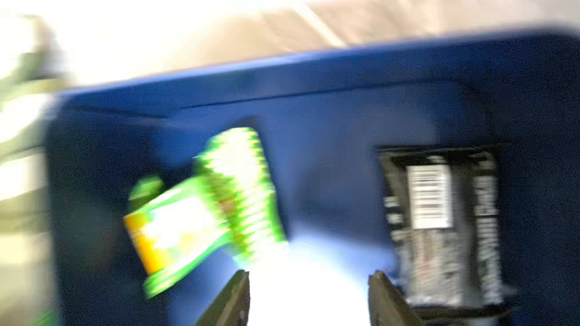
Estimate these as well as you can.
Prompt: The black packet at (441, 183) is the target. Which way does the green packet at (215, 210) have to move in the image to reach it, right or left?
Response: Right

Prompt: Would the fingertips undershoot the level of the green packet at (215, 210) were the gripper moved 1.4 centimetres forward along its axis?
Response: Yes

